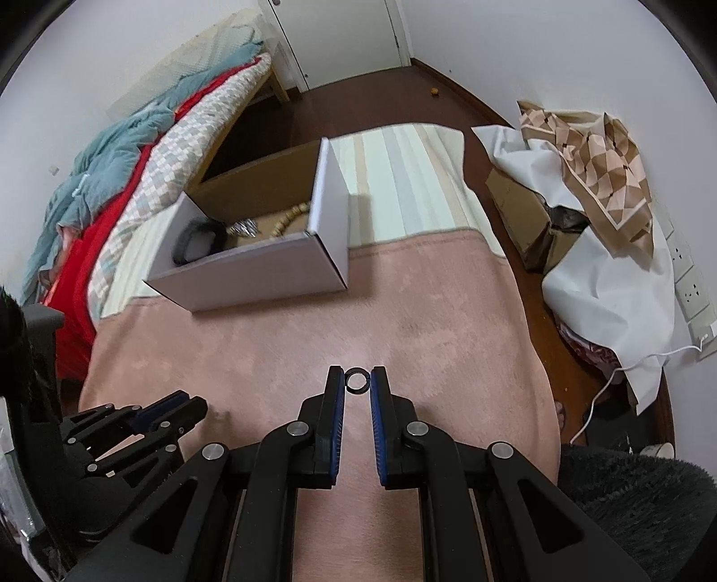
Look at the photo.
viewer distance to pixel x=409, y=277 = 21 cm
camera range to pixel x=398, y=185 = 26 cm
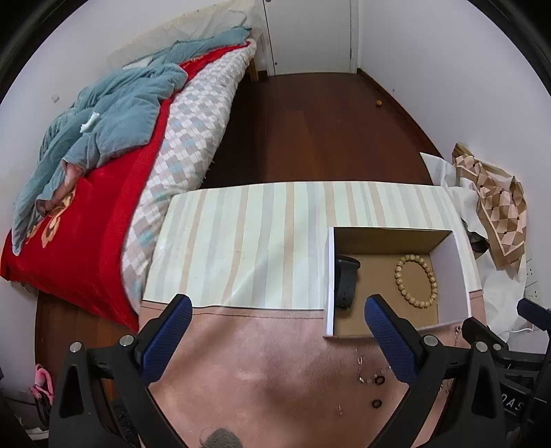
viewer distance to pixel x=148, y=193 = 36 cm
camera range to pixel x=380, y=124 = 114 cm
